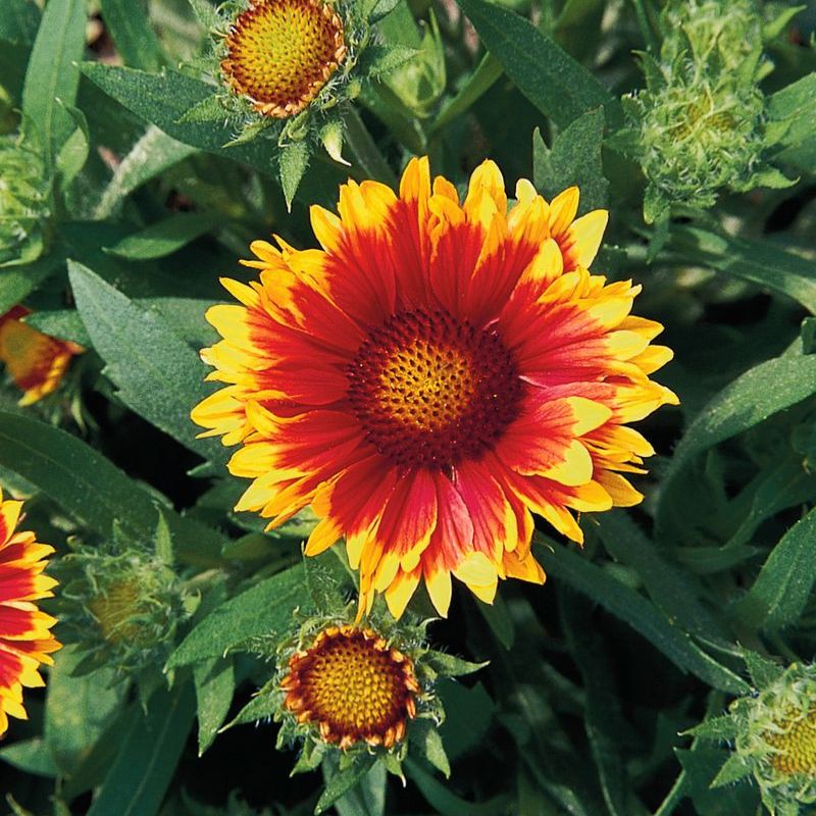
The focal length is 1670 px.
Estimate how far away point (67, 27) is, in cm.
31.4
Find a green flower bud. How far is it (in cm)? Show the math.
Pixel: (355, 691)
Edge pixels: (261, 689), (477, 668)
Apparent size = √((477 - 261)² + (689 - 668)²) = 217 px
Physical size ≈ 3.4 cm
Distance from the camera = focal length · physical size / apparent size = 1670 · 3.4 / 217 = 26.2 cm
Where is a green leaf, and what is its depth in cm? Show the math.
Pixel: (640, 618)
Edge pixels: (546, 553), (746, 692)
Apparent size = √((746 - 546)² + (692 - 553)²) = 244 px
Physical size ≈ 4.2 cm
Distance from the camera = focal length · physical size / apparent size = 1670 · 4.2 / 244 = 28.7 cm
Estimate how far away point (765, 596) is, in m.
0.289
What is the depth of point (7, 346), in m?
0.340
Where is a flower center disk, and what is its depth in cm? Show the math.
Pixel: (432, 389)
Edge pixels: (349, 376), (518, 401)
Apparent size = √((518 - 349)² + (401 - 376)²) = 171 px
Physical size ≈ 2.7 cm
Distance from the camera = focal length · physical size / apparent size = 1670 · 2.7 / 171 = 26.4 cm
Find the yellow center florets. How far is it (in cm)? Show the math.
Pixel: (352, 687)
Edge pixels: (289, 663), (415, 712)
Apparent size = √((415 - 289)² + (712 - 663)²) = 135 px
Physical size ≈ 2.1 cm
Distance from the camera = focal length · physical size / apparent size = 1670 · 2.1 / 135 = 26.0 cm
